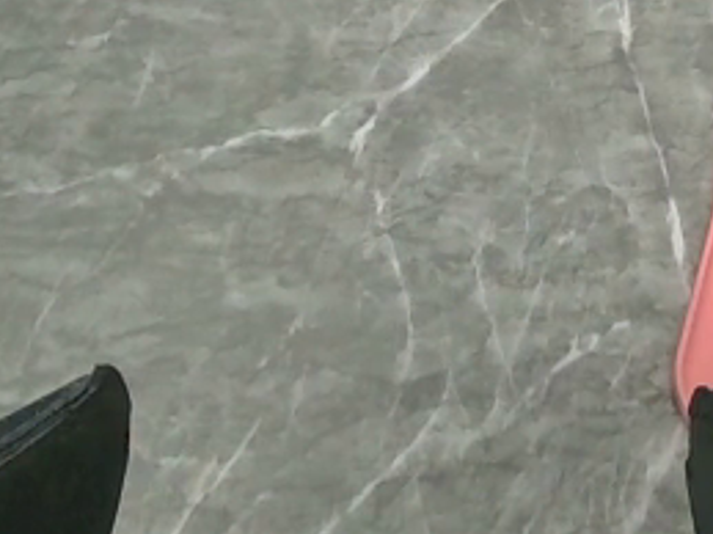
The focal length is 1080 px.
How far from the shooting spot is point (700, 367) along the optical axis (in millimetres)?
436

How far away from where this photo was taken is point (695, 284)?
0.450 metres

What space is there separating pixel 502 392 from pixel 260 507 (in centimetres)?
10.5

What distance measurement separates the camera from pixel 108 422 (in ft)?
0.480

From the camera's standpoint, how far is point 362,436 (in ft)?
1.359

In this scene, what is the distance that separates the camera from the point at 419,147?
0.470m

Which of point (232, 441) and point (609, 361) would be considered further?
point (609, 361)

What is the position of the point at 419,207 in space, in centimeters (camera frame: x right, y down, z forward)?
(2.8, -2.5, 45.8)

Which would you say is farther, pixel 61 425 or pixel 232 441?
pixel 232 441

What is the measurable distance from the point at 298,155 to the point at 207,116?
4.2cm

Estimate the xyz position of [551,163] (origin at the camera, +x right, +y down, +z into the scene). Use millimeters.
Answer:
(87, -46, 473)

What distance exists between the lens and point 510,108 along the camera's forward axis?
0.483 metres

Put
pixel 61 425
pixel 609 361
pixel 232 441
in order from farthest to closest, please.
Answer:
1. pixel 609 361
2. pixel 232 441
3. pixel 61 425

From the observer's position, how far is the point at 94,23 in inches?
18.91

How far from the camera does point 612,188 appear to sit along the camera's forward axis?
470 millimetres

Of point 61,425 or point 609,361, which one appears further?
point 609,361

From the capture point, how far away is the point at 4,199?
44.2 cm

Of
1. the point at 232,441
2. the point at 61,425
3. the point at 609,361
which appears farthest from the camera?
the point at 609,361

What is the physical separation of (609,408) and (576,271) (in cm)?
6.1

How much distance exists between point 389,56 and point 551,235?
0.110 metres

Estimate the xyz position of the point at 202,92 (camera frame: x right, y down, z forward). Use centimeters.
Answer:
(-6.5, -7.5, 47.1)

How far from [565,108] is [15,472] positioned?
403 mm

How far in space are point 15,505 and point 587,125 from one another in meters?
0.404
